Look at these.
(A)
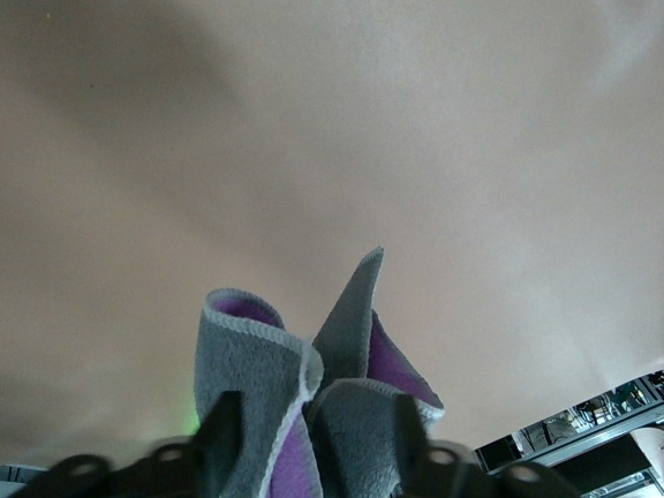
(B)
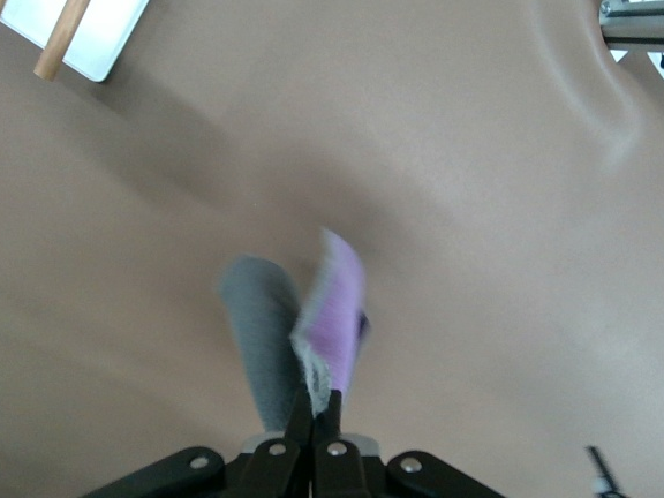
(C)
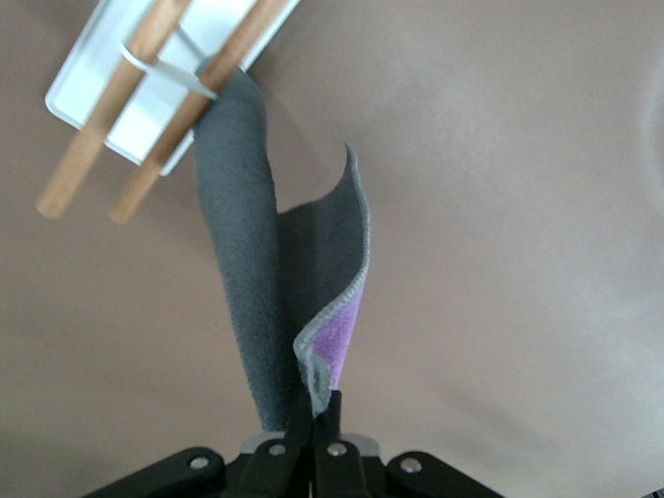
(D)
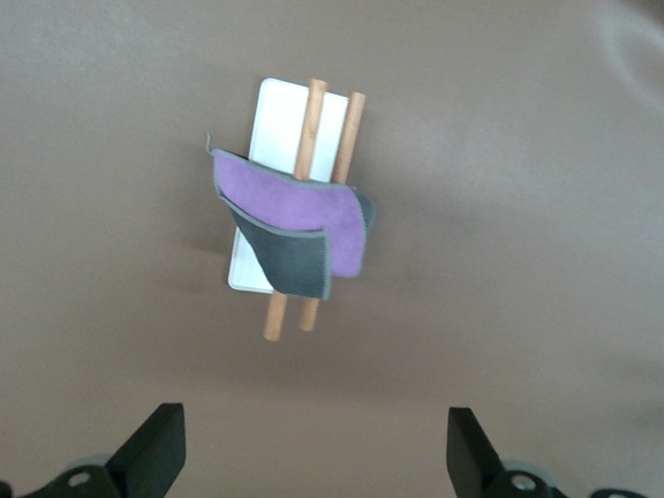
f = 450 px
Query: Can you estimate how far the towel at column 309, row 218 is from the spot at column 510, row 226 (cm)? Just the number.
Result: 33.9
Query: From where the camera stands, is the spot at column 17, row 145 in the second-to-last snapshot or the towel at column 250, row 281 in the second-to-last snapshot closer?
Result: towel at column 250, row 281 in the second-to-last snapshot
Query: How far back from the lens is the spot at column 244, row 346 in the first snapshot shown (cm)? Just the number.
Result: 16.9
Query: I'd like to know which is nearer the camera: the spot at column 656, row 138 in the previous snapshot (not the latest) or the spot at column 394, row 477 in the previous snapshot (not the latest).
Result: spot at column 394, row 477 in the previous snapshot (not the latest)
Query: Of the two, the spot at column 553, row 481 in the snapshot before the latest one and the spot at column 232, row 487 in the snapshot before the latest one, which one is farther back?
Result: spot at column 553, row 481 in the snapshot before the latest one
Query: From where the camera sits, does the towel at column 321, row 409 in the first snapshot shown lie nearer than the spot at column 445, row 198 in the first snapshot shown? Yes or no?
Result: Yes
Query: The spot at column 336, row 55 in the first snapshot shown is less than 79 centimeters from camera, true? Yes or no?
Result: Yes
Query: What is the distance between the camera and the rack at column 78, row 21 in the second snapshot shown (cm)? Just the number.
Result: 38.2
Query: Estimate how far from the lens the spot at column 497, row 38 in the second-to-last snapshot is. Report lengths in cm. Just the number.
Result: 39.8
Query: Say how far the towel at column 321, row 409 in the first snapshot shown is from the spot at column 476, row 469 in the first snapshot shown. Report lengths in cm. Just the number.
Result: 10.8
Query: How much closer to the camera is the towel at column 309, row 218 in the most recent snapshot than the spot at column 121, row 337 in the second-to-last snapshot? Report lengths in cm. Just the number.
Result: 13.8
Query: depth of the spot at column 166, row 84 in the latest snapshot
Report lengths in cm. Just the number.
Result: 46.3
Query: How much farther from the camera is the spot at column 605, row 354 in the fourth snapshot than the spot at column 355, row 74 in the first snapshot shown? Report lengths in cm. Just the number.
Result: 32.0
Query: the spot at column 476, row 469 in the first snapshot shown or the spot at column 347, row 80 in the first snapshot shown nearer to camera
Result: spot at column 476, row 469 in the first snapshot shown
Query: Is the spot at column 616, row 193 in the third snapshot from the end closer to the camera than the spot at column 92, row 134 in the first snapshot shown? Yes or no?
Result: No
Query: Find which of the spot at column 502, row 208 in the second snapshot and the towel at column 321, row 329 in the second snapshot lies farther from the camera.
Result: spot at column 502, row 208 in the second snapshot
